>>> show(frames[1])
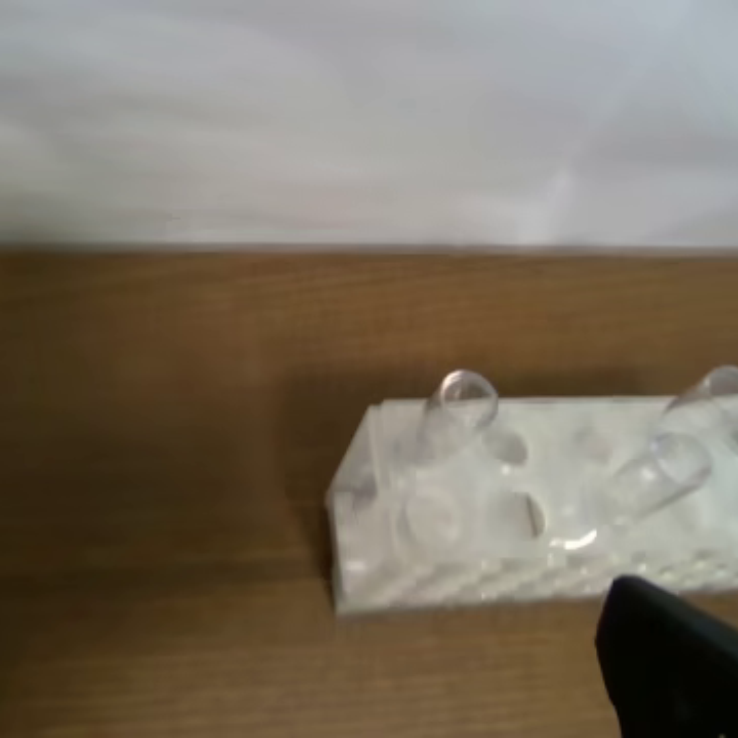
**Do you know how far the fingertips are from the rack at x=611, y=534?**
17.1 cm

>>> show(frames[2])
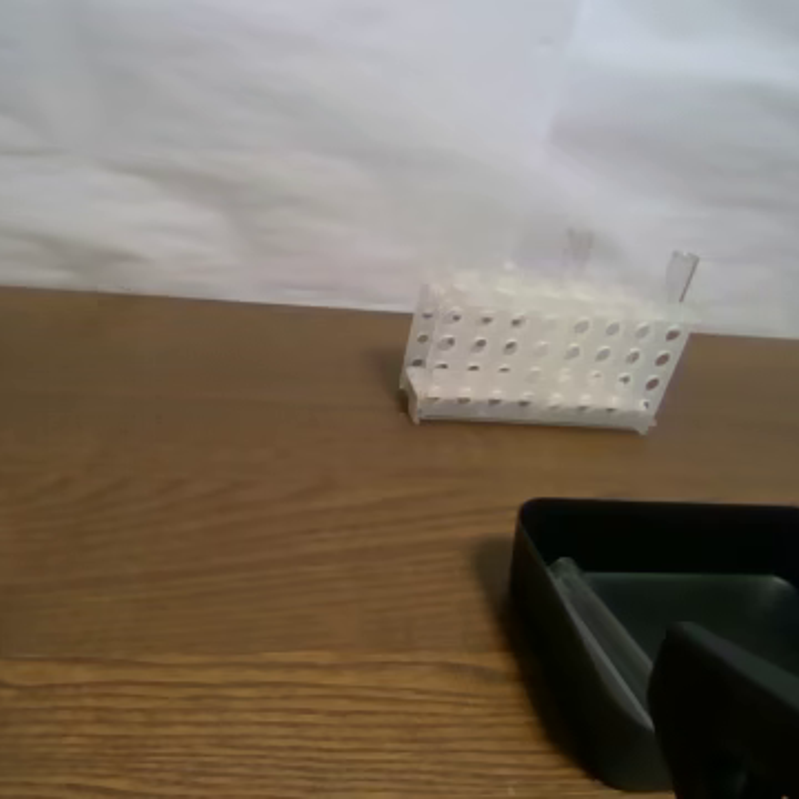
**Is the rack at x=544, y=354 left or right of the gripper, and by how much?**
right by 15.7 cm

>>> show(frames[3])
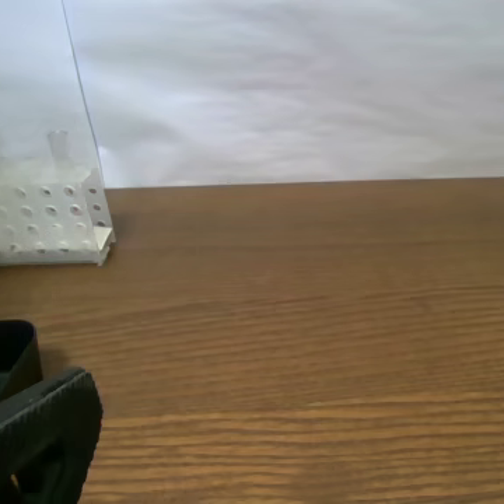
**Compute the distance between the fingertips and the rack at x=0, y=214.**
44.7 cm

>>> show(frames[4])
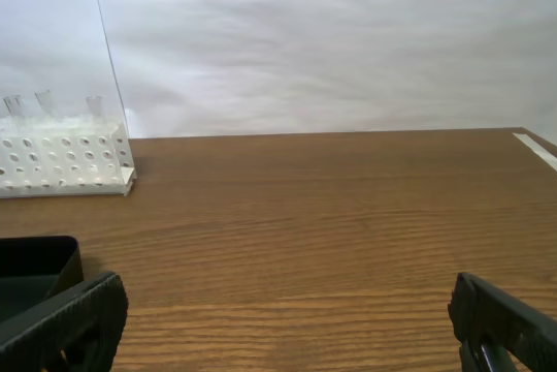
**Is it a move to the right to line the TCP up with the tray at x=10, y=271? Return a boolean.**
false

